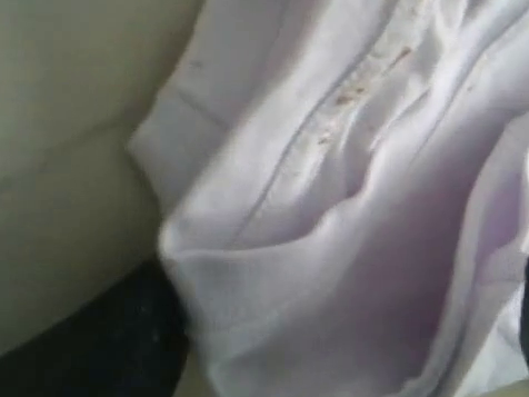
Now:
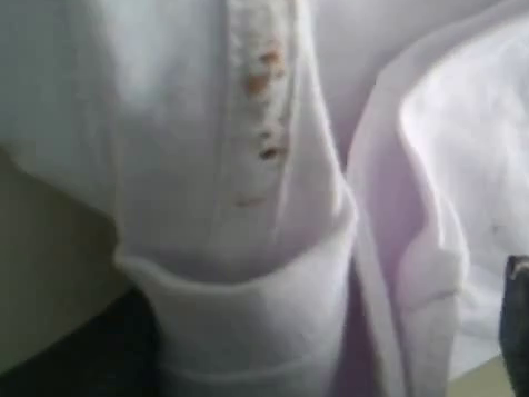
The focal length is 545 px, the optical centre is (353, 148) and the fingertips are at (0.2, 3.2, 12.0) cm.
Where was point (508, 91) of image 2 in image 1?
out of view
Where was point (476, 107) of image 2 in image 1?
out of view
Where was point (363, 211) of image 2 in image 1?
[477, 217]
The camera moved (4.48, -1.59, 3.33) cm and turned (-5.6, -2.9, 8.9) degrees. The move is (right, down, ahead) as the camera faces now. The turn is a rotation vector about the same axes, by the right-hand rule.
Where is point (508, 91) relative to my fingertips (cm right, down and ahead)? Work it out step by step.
In image 1: out of view, so can't triangulate
Depth ≈ 15.6 cm
Right of the camera = (x - centre x) * depth / focal length = (508 - 353) * 15.6 / 545 = 4.4 cm
Down from the camera = (y - centre y) * depth / focal length = (91 - 148) * 15.6 / 545 = -1.6 cm
From the fingertips = (right, down, depth) - fingertips = (4.4, -1.6, 15.6) - (0.2, 3.2, 12.0) = (4.2, -4.8, 3.6) cm
Between the fingers? no
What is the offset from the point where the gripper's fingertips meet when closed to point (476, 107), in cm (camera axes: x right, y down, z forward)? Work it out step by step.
In image 1: out of view, so can't triangulate
Depth ≈ 14.9 cm
Right of the camera = (x - centre x) * depth / focal length = (476 - 353) * 14.9 / 545 = 3.4 cm
Down from the camera = (y - centre y) * depth / focal length = (107 - 148) * 14.9 / 545 = -1.1 cm
From the fingertips = (right, down, depth) - fingertips = (3.4, -1.1, 14.9) - (0.2, 3.2, 12.0) = (3.2, -4.3, 2.9) cm
Between the fingers? no
